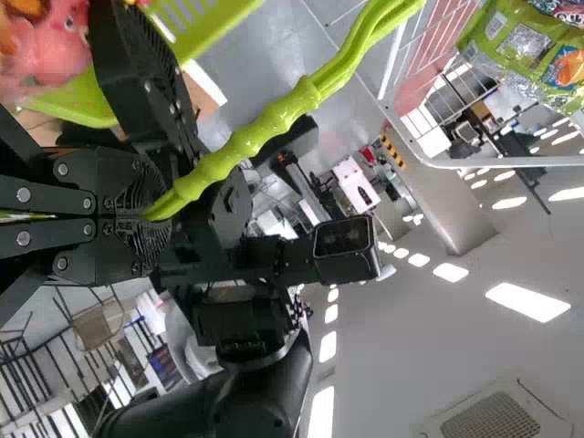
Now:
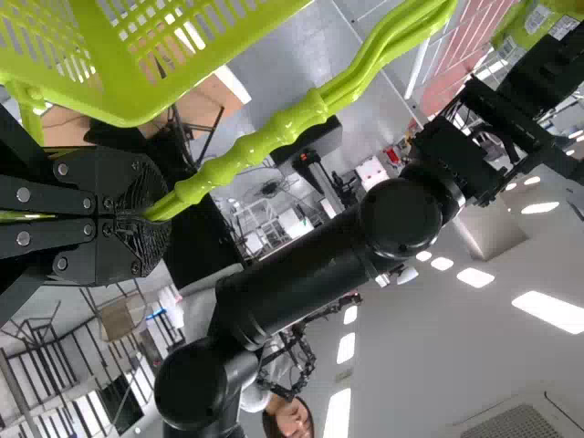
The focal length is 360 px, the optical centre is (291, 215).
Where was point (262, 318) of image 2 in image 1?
moved
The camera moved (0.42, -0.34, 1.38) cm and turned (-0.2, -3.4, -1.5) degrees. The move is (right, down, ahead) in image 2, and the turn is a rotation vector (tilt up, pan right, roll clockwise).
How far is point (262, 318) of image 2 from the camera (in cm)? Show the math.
Match in image 1: it moved, so can't triangulate
Depth ≈ 34.9 cm
